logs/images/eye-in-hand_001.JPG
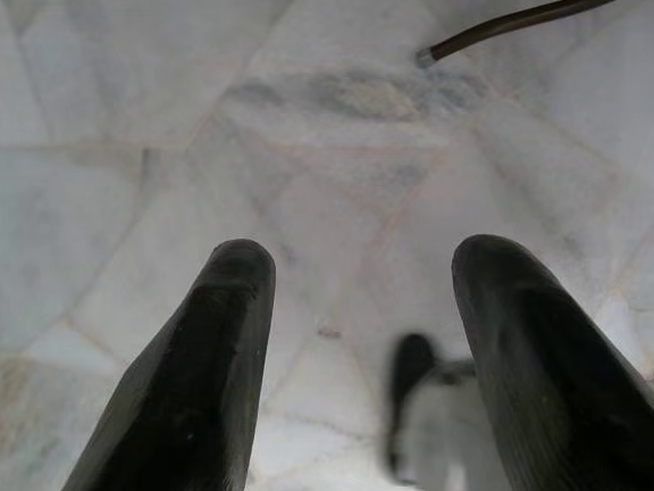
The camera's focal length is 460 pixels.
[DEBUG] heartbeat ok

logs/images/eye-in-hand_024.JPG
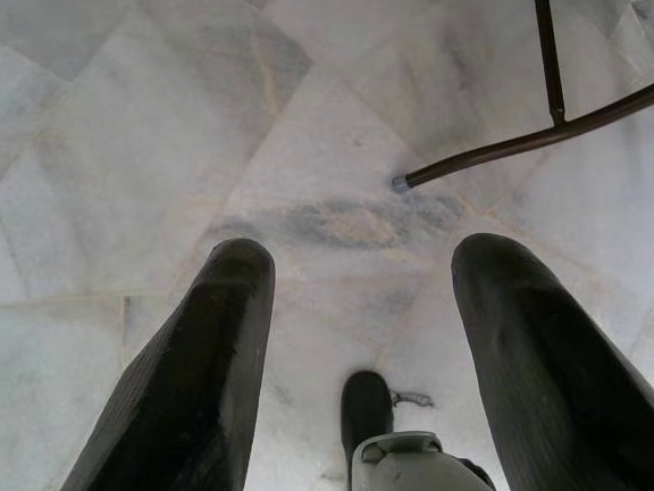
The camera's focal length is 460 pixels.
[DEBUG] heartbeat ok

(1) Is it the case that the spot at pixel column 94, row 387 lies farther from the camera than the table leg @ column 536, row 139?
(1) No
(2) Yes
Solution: (2) Yes
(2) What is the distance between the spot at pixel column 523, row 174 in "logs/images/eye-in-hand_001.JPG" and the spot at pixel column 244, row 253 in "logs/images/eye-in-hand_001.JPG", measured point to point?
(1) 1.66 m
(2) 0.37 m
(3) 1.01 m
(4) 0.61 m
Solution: (4) 0.61 m
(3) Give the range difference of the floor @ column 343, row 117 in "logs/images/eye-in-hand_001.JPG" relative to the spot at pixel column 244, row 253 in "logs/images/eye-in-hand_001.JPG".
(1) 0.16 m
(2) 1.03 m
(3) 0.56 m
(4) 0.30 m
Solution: (3) 0.56 m
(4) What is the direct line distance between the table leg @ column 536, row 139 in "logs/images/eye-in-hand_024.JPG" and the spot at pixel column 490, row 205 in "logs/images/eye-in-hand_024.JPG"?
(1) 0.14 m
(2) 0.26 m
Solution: (1) 0.14 m
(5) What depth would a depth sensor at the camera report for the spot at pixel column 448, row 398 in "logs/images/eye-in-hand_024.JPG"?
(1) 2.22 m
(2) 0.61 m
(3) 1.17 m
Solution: (2) 0.61 m
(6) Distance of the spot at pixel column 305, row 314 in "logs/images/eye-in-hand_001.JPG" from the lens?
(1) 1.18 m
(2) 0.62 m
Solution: (2) 0.62 m
